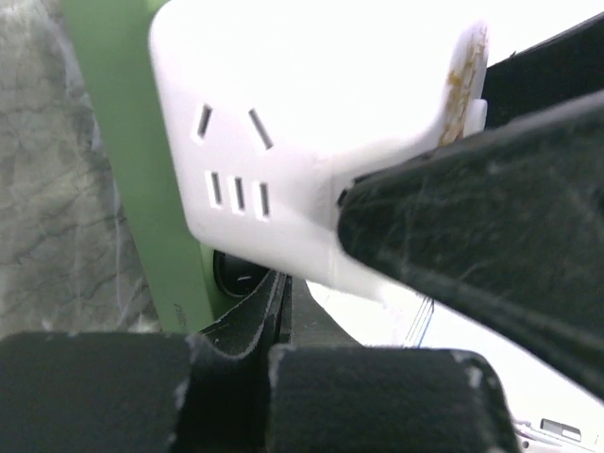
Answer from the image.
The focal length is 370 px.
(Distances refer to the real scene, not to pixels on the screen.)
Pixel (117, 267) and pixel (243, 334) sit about 8.2 cm from each other.
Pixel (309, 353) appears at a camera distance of 3.3 cm.
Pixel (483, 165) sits 4.3 cm from the camera.
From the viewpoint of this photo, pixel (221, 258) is 11.1 cm away.
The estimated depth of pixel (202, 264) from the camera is 10.8 cm.
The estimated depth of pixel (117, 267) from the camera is 13.9 cm.
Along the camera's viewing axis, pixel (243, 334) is 8.0 cm out.
